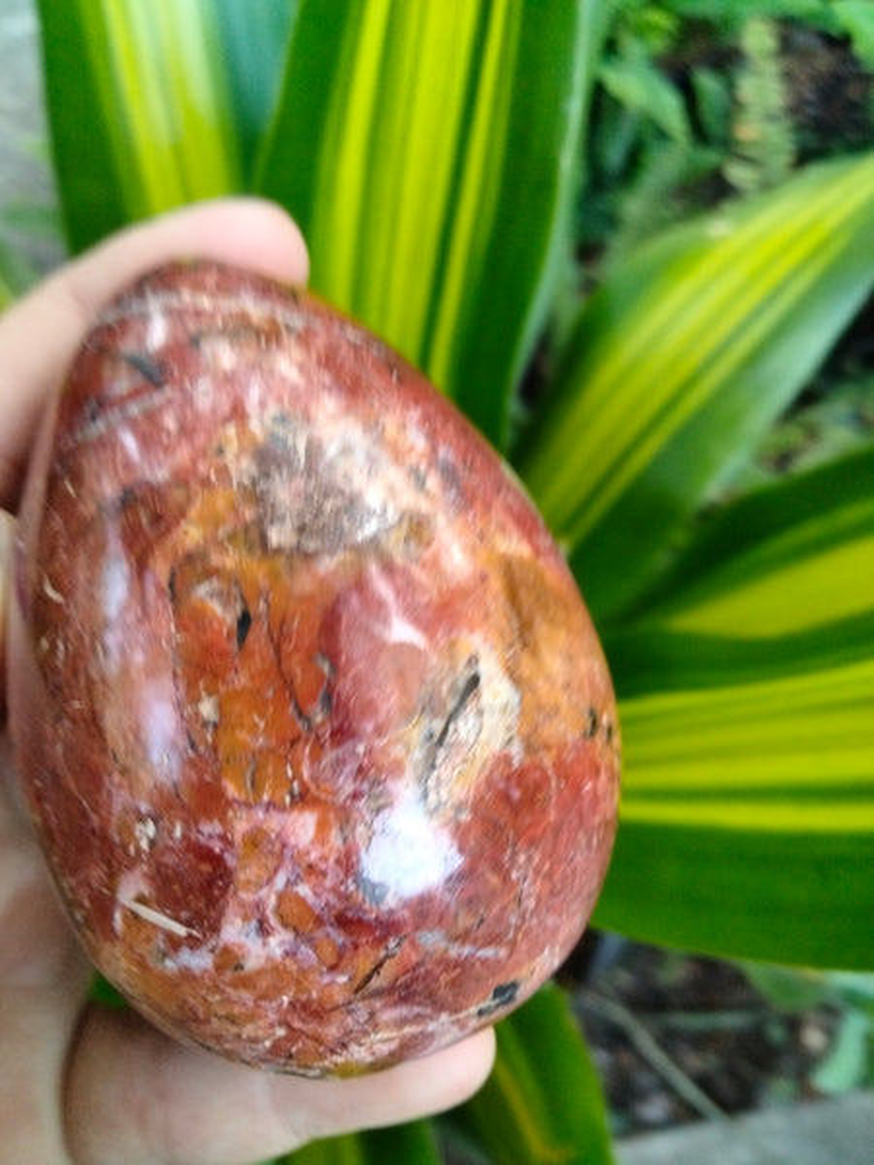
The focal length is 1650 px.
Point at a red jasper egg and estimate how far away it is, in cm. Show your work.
Location: (302, 688)
Opposite edges: (179, 263), (412, 1055)
Size in pixels = sqrt((412 - 179)^2 + (1055 - 263)^2) = 826 px
Physical size: about 8.3 cm
Depth = focal length * physical size / size in pixels = 1650 * 8.3 / 826 = 16.6 cm
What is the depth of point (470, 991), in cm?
16.8
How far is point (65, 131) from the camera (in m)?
0.218
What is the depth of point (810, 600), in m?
0.219
